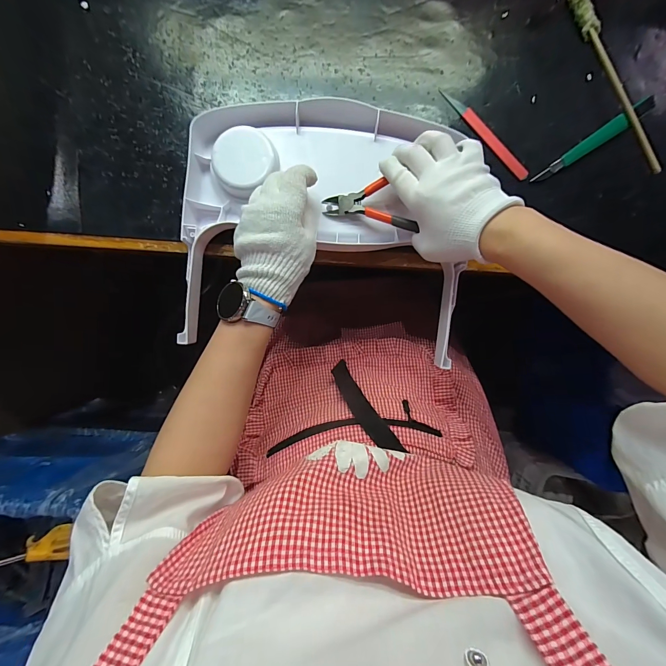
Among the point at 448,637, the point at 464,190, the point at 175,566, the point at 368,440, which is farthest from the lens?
the point at 368,440

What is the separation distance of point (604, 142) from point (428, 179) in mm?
263

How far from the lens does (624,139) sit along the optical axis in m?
0.398

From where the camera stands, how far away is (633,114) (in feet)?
1.292

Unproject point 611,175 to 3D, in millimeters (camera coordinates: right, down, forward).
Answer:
(336, -191, 400)

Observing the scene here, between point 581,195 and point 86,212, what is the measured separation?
0.613 meters

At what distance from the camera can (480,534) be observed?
0.688 feet

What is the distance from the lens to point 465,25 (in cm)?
40.6

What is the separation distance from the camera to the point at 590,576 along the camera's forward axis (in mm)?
188

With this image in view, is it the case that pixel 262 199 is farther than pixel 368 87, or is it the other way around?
pixel 368 87

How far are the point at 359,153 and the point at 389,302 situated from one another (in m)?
0.337

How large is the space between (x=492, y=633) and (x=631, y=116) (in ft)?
1.783

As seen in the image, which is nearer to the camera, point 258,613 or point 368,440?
point 258,613

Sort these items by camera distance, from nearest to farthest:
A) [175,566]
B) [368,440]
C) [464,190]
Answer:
[175,566] < [464,190] < [368,440]

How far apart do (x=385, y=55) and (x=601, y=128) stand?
0.278 m

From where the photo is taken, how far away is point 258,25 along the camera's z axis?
403 mm

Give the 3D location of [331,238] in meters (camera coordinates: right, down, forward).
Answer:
(-0.002, -0.112, 0.395)

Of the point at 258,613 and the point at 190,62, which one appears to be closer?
the point at 258,613

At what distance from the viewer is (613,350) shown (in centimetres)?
28.1

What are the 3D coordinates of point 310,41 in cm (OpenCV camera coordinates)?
(-2.7, -35.6, 40.5)

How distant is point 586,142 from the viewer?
402mm

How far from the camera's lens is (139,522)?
25.8 cm

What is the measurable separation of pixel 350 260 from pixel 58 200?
0.364 m
